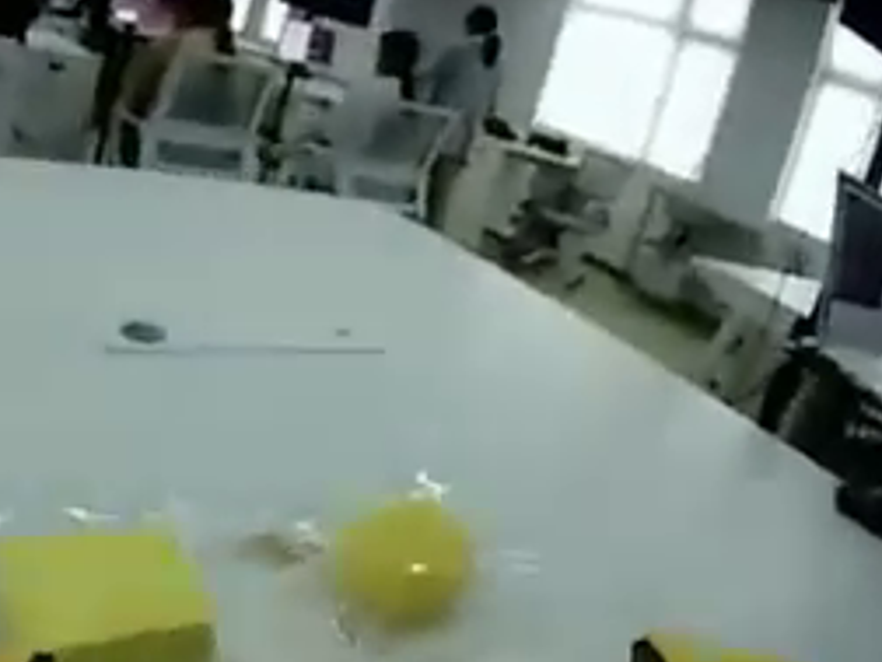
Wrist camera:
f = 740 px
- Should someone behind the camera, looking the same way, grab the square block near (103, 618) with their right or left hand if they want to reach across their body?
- Right
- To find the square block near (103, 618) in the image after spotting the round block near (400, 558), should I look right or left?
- Left
